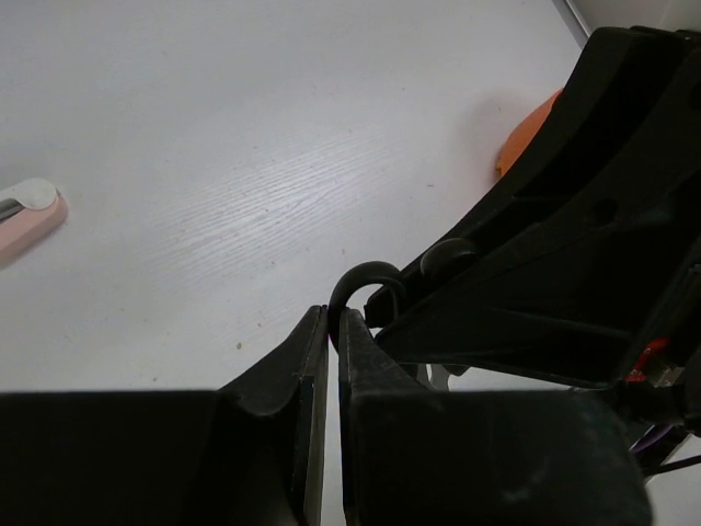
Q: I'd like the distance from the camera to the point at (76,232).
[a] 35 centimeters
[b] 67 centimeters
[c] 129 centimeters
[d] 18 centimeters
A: [a] 35 centimeters
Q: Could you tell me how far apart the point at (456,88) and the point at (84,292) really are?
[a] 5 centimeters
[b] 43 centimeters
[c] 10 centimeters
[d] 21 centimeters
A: [b] 43 centimeters
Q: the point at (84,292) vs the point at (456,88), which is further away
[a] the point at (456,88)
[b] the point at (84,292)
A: [a] the point at (456,88)
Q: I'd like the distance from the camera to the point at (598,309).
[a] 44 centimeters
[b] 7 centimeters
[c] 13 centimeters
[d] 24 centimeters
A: [c] 13 centimeters
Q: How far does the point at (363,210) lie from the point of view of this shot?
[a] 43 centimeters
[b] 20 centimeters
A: [a] 43 centimeters
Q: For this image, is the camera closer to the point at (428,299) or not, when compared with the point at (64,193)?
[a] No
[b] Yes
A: [b] Yes
